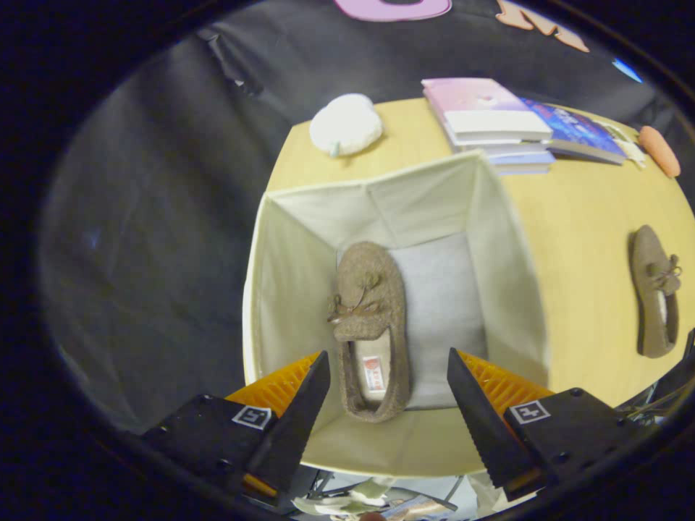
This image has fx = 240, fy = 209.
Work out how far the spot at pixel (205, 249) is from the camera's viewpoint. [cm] 47.9 cm
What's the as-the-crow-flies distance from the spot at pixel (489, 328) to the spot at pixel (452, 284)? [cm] 7.6 cm
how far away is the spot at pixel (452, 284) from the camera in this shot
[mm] 254 mm
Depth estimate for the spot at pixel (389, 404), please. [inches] 7.1 in
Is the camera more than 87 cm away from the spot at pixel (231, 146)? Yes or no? no
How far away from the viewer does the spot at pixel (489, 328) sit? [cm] 20.1 cm
